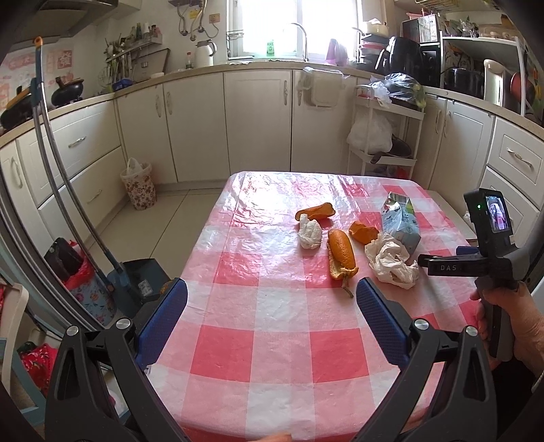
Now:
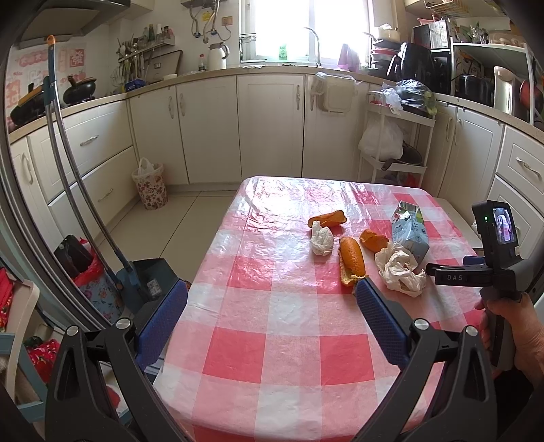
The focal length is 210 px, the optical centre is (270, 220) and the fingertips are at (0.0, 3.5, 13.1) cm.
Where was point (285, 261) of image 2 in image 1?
[272, 255]
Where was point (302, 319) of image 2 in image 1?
[291, 314]
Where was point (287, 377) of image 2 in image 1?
[277, 375]
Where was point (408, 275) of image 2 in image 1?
[400, 266]
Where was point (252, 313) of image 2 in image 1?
[239, 310]
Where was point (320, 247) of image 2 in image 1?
[308, 240]
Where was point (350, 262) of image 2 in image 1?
[340, 255]
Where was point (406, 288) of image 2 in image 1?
[398, 280]
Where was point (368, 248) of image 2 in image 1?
[357, 240]
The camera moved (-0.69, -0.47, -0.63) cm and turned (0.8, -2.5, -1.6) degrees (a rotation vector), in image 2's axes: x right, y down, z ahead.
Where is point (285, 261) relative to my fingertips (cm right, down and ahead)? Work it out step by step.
Match in image 1: (272, 255)
Lens distortion: small
With the camera's turn undone = (272, 255) rotated by (-0.8, 2.5, 1.6) degrees = (280, 258)
Shift in x = 280 - 285 = -5 px, too small to triangulate
Depth by eye ≈ 28.3 cm
Right of the camera = (x - centre x) × depth / focal length = (285 - 270) × 28.3 / 210 = 2.0 cm
Down from the camera = (y - centre y) × depth / focal length = (261 - 220) × 28.3 / 210 = 5.5 cm
Offset = (right, down, depth) - fingertips = (2.0, 5.5, 28.3) - (0.0, 3.5, 13.1) = (2.0, 2.0, 15.2) cm
Between the fingers? no
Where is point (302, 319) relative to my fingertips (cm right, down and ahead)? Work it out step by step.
Match in image 1: (291, 314)
Lens distortion: small
With the camera's turn undone = (291, 314) rotated by (-0.8, 2.5, 1.6) degrees = (298, 319)
Shift in x = 298 - 302 = -4 px, too small to triangulate
Depth by eye ≈ 20.7 cm
Right of the camera ≈ 3.5 cm
Down from the camera ≈ 10.7 cm
Offset = (right, down, depth) - fingertips = (3.5, 10.7, 20.7) - (0.0, 3.5, 13.1) = (3.5, 7.2, 7.6) cm
Between the fingers? no
